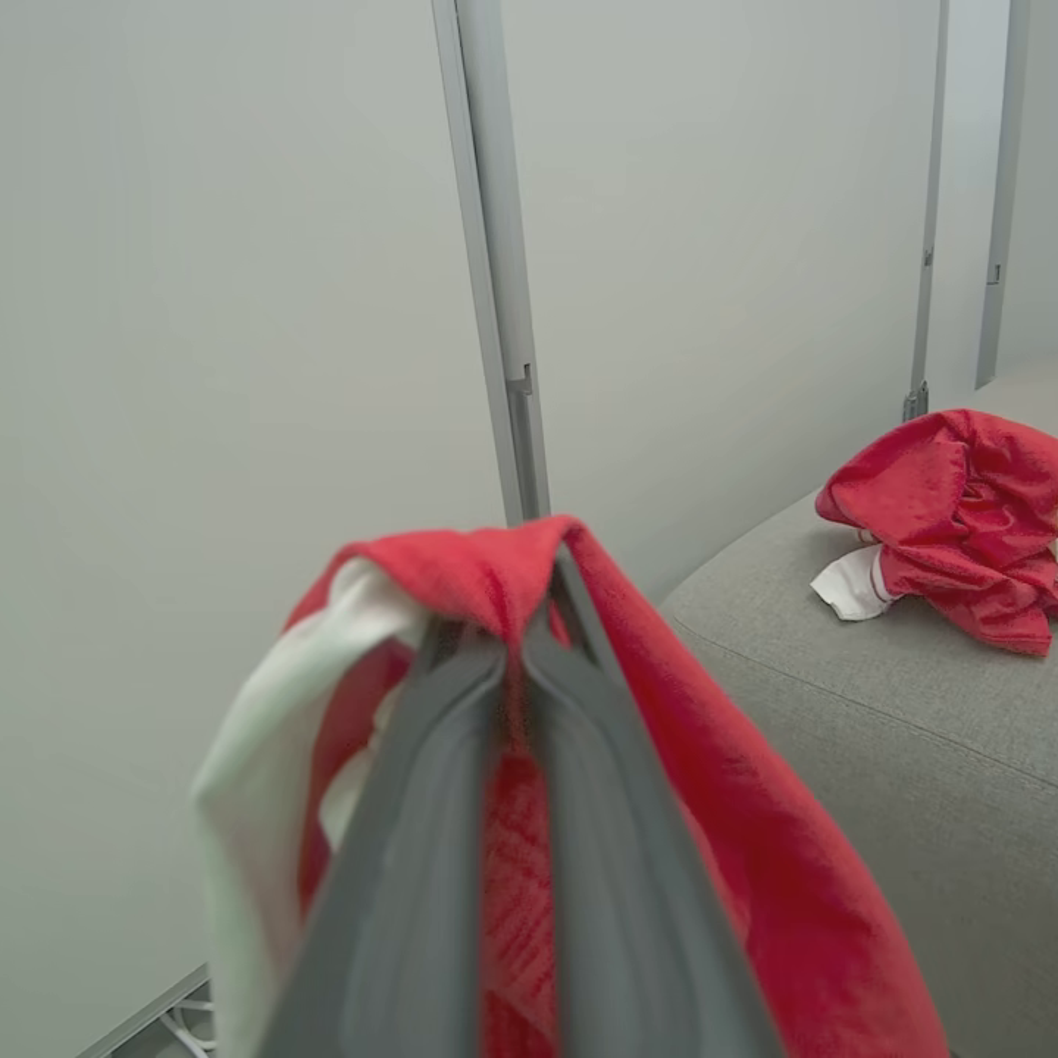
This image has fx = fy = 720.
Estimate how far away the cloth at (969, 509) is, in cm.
47.7
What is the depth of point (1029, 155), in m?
1.28
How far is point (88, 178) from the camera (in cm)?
46.6
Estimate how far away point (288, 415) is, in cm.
59.4
